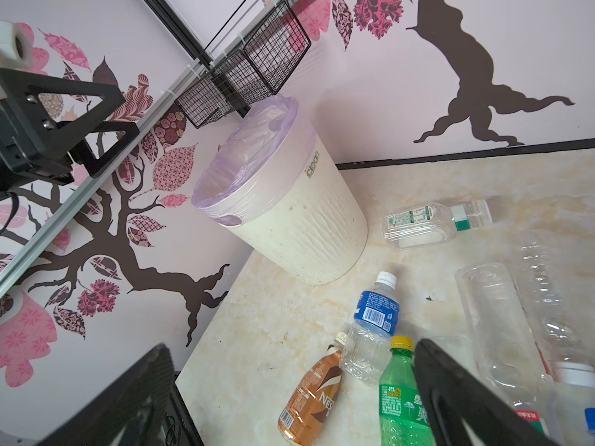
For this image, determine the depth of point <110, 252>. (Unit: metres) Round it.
0.62 m
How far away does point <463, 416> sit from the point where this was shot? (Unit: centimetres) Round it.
7 cm
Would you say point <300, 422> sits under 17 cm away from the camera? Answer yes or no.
no
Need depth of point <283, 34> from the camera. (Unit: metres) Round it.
0.54 m
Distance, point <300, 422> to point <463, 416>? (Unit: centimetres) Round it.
38 cm
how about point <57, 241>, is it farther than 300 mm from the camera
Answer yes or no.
yes
